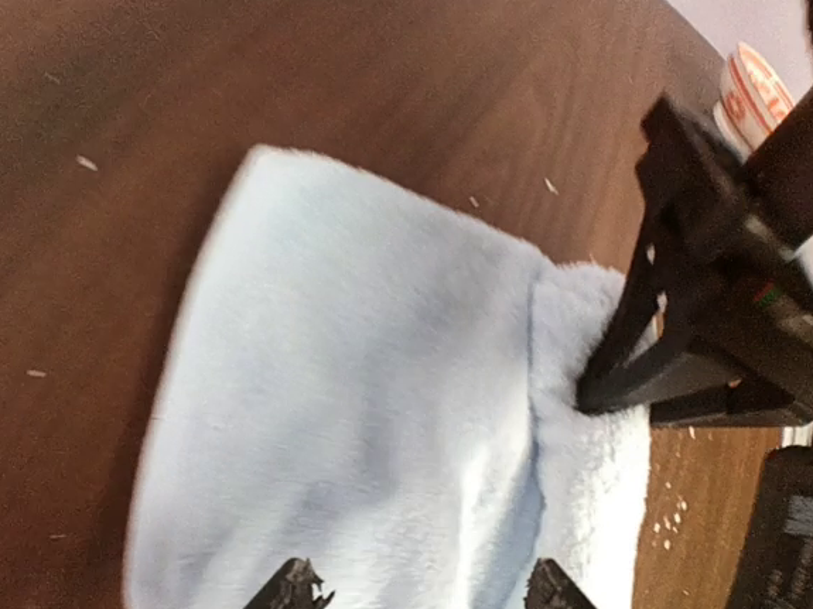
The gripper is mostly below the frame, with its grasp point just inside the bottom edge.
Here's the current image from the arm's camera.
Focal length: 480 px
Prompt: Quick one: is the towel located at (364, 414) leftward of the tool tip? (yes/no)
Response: yes

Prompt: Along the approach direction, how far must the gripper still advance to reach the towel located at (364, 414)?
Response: approx. 6.7 centimeters

